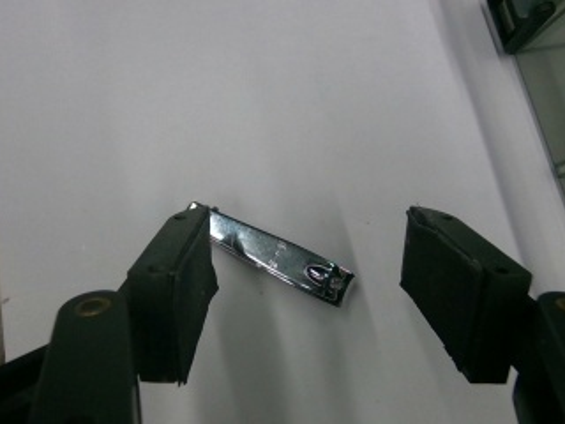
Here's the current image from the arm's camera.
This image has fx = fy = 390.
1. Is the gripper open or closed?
It is open.
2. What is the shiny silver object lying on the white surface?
It is a nail clipper.
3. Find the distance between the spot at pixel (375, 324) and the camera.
4.9 inches
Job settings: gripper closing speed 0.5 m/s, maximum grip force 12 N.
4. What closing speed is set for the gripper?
The gripper closing speed is set to 0.5 m/s.
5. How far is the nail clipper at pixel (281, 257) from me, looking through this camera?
4.6 inches
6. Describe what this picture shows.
A black two-fingered gripper is positioned over a white surface with a shiny metal nail clipper lying on it.
